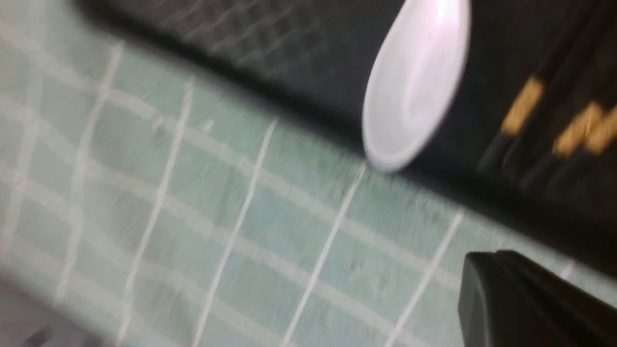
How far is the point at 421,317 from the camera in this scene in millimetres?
210

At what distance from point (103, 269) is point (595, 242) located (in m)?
0.253

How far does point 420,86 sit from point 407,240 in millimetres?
74

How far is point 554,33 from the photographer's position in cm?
16.3

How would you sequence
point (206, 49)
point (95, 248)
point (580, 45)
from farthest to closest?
point (95, 248) > point (206, 49) > point (580, 45)

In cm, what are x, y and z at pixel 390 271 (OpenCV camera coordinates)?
(3.9, 4.5, 20.9)

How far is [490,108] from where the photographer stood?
176 mm

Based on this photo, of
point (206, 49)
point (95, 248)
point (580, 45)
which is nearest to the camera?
point (580, 45)

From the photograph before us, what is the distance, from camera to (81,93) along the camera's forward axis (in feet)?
0.762

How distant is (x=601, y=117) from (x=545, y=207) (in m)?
0.040

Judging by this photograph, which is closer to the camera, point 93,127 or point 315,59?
point 315,59

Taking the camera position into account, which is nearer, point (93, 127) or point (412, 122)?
point (412, 122)

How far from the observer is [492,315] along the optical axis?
90 mm

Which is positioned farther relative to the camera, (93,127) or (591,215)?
(93,127)

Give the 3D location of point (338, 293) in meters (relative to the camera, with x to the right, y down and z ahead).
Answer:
(0.015, 0.059, 0.220)

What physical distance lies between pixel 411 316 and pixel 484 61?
0.398 ft

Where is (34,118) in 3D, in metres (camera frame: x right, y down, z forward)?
(-0.155, -0.033, 0.247)

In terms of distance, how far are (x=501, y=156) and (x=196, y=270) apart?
0.163 meters

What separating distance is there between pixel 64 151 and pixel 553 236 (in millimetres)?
250

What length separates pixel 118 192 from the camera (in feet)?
0.794

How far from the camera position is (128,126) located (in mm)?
230

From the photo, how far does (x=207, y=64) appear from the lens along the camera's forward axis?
209 millimetres

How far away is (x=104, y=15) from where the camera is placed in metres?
0.219
